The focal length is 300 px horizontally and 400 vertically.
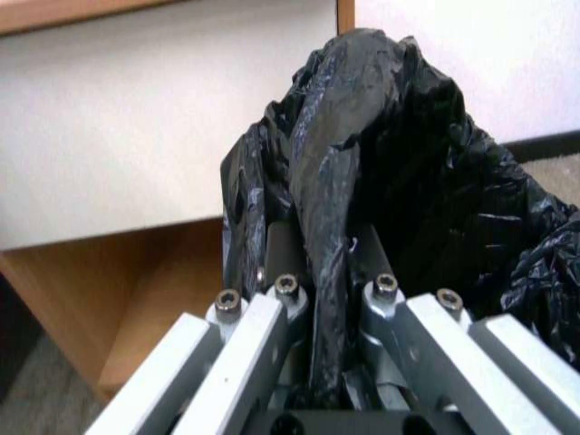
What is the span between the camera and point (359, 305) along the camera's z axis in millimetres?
102

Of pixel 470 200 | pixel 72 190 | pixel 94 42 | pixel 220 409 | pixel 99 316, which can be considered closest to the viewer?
pixel 220 409

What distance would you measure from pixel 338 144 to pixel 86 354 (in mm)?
471

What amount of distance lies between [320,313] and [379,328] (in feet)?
0.06

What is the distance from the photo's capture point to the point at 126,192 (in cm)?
27.2

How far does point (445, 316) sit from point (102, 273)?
51.2cm

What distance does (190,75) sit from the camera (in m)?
0.23

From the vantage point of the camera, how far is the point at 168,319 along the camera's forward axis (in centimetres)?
49.4

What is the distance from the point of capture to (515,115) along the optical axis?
68.0 cm

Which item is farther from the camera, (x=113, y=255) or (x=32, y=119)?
(x=113, y=255)

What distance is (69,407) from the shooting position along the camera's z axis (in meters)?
0.49

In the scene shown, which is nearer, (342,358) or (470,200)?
(342,358)

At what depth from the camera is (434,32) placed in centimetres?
59.1

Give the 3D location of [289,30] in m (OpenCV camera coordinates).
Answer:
(0.001, -0.101, 0.213)

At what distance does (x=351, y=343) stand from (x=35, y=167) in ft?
0.98

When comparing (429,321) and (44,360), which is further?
(44,360)

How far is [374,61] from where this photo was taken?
0.384ft

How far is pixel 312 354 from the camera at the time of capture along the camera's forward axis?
0.10m

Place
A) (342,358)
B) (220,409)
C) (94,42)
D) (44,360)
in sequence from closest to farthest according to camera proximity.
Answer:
(220,409), (342,358), (94,42), (44,360)

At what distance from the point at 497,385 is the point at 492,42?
2.369 ft

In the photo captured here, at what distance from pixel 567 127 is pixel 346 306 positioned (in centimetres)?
90.2

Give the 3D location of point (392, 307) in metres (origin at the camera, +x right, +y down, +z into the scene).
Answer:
(0.033, 0.022, 0.094)

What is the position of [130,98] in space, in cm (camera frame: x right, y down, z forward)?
(-12.5, -7.0, 23.2)
